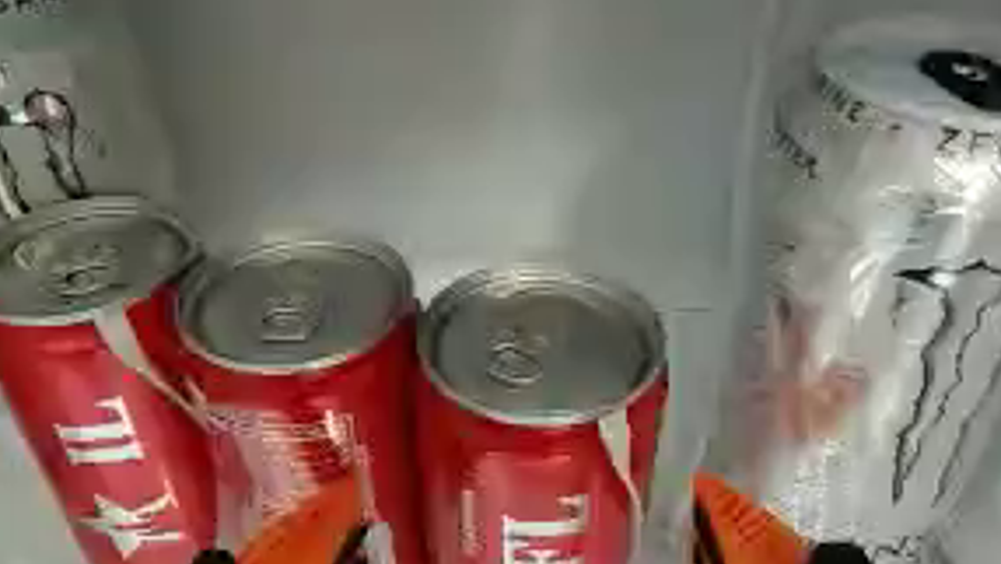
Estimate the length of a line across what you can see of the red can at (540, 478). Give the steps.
Real size ≈ 4.9 cm
Endpoints: (425, 478), (649, 478)
Apparent size = 649 - 425 = 224 px
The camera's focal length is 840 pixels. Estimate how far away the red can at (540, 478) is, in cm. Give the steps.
Depth = focal length × real size / apparent size = 840 × 4.9 / 224 = 18.4 cm
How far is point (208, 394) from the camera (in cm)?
18.5
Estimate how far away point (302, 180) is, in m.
0.33
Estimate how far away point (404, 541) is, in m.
0.21
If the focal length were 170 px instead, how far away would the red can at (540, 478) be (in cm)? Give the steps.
Depth = focal length × real size / apparent size = 170 × 4.9 / 224 = 3.7 cm
